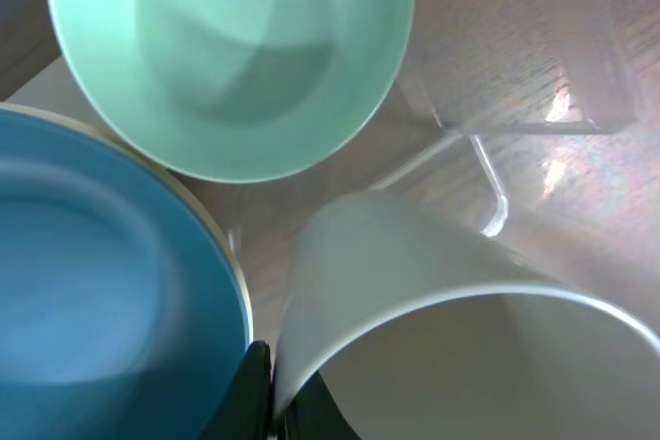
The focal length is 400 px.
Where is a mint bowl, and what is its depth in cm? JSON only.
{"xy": [232, 73], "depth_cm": 18.6}
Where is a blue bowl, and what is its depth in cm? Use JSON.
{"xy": [37, 269], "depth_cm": 19.7}
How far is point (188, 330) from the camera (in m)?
0.207
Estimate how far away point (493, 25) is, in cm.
21.0
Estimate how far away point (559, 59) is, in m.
0.220
